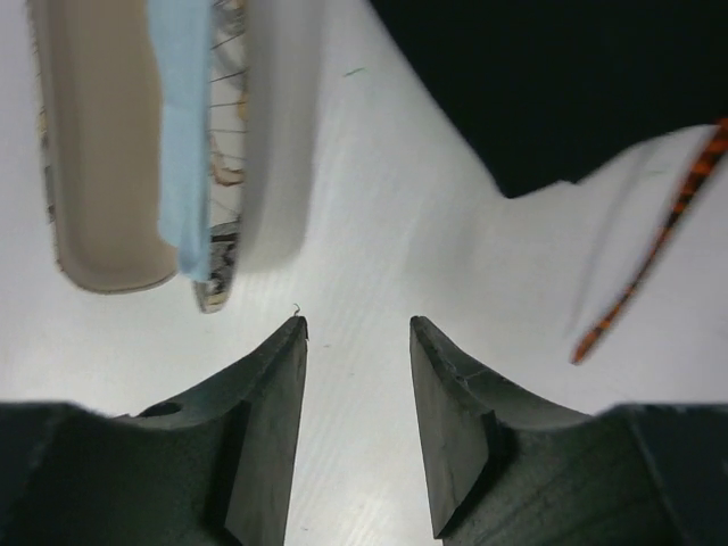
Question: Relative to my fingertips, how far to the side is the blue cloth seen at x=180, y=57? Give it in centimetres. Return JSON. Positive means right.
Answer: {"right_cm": -7}

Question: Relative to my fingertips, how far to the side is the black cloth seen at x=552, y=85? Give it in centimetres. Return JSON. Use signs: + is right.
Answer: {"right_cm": 7}

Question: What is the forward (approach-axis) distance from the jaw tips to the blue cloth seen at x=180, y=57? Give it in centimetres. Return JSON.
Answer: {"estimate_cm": 10}

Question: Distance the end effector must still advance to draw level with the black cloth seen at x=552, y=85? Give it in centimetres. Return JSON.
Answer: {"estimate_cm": 8}

